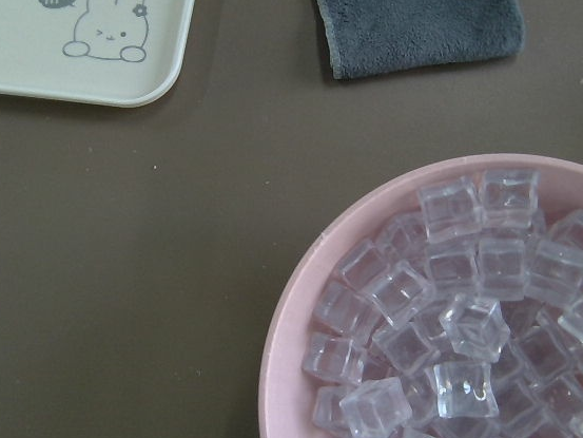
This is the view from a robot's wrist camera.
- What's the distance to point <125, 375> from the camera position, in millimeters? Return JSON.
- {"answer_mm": 296}
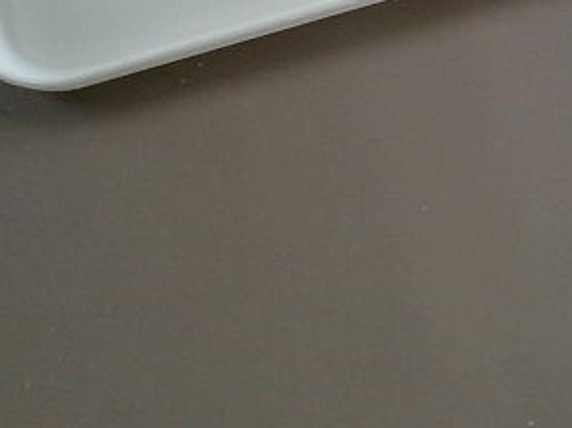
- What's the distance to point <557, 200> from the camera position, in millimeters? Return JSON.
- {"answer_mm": 264}
